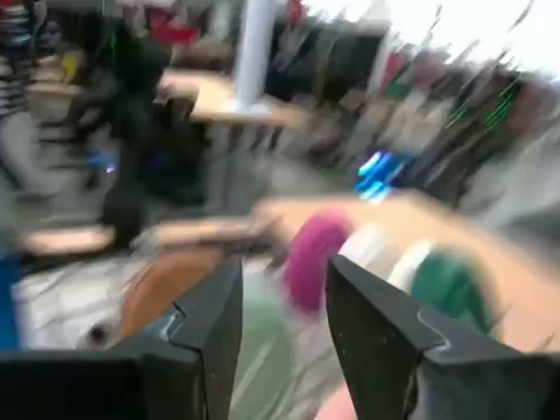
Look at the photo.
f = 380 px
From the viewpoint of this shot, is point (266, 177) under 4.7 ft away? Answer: No
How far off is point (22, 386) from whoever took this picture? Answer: The distance between the lens and point (22, 386) is 0.1 ft.
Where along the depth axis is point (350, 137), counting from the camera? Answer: Along the camera's viewing axis, point (350, 137) is 11.8 ft out.
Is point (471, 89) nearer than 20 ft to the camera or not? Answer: Yes
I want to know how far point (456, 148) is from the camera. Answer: In this image, the depth of point (456, 148) is roughly 10.5 ft.
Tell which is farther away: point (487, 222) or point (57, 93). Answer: Between point (487, 222) and point (57, 93), the more distant from the lens is point (487, 222).
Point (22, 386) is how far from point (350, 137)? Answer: distance from point (350, 137) to point (22, 386) is roughly 12.1 ft
